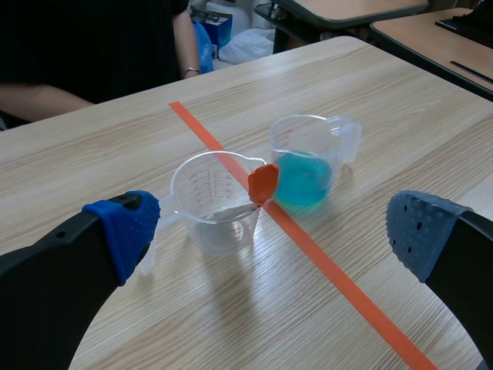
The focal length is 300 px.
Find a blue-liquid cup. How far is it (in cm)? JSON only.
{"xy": [312, 144], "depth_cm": 40.4}
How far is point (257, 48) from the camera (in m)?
2.252
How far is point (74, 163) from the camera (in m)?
0.427
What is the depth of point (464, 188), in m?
0.434
